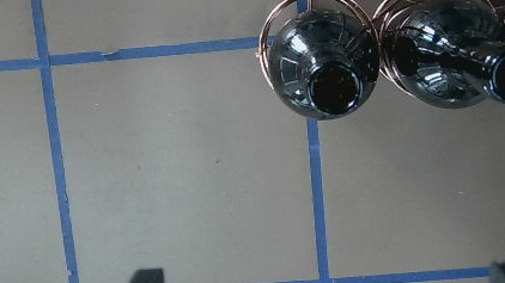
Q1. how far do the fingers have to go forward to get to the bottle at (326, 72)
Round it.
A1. 4 inches.

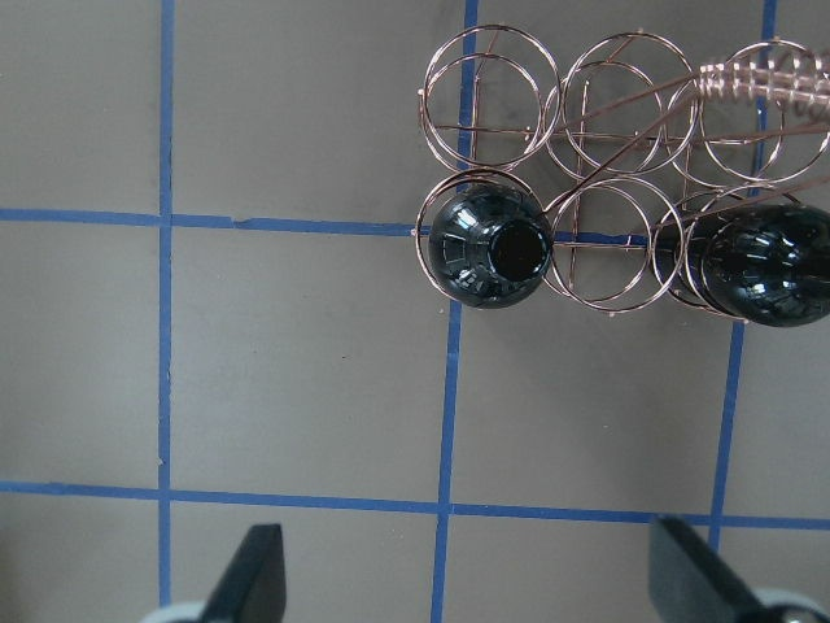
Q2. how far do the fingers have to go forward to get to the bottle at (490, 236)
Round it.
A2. 4 inches.

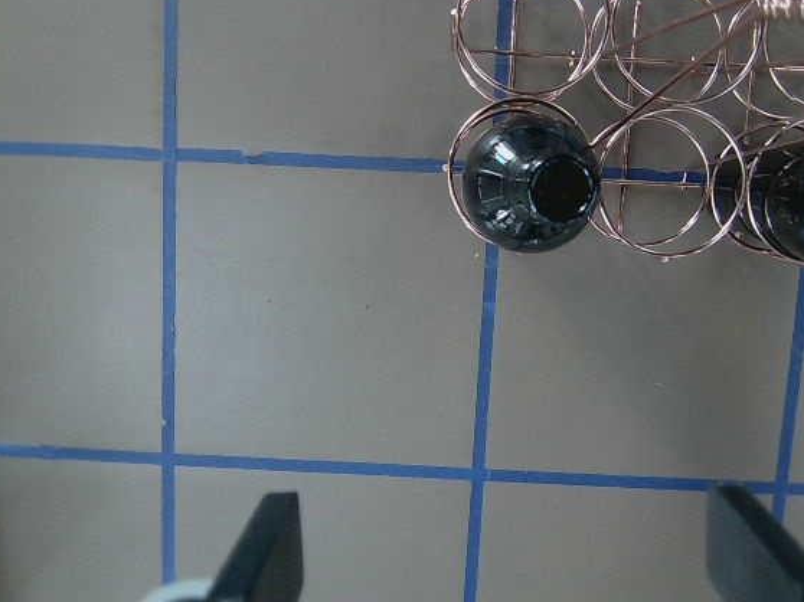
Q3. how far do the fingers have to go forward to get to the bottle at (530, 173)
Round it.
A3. 4 inches.

